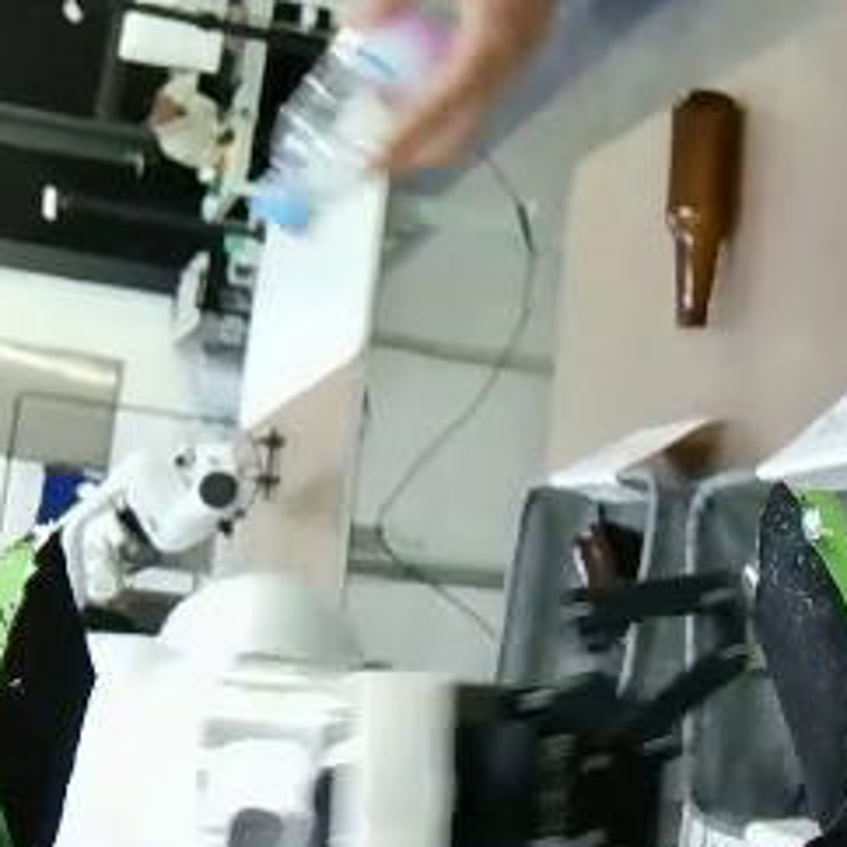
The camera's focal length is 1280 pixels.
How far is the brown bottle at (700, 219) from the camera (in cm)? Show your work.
True span ~ 19.1 cm
Endpoints: (694, 328), (708, 94)
Apparent span = sqrt((708 - 694)**2 + (328 - 94)**2) = 234 px
Depth = focal length * true span / apparent span = 1280 * 19.1 / 234 = 104.5 cm
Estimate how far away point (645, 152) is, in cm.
118.4
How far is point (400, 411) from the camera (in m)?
3.143
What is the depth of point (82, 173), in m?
5.998
